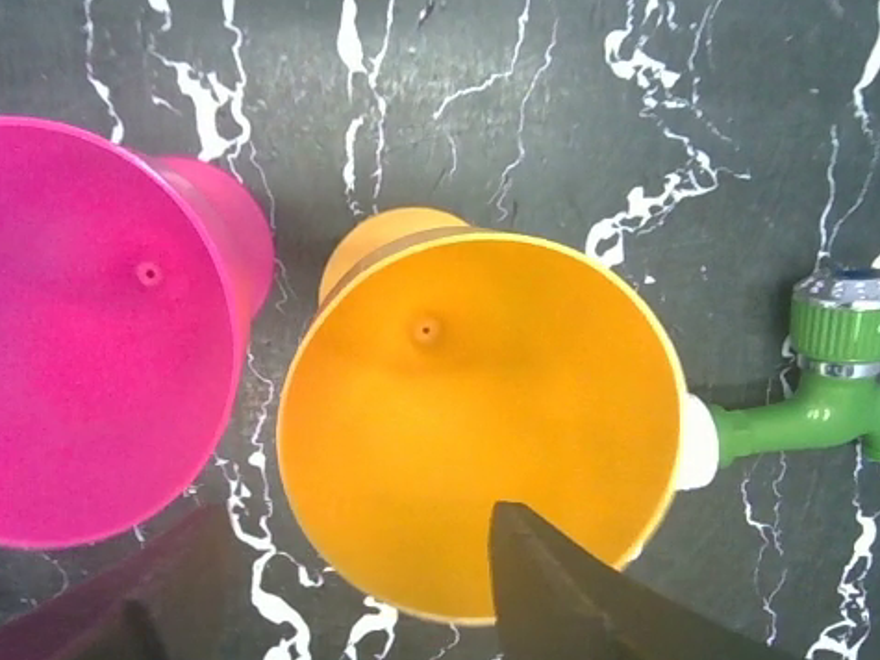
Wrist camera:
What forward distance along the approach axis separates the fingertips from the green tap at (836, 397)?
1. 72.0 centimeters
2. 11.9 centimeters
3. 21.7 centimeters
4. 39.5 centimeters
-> 2
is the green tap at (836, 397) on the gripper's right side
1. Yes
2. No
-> 1
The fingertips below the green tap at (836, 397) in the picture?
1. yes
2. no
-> 1
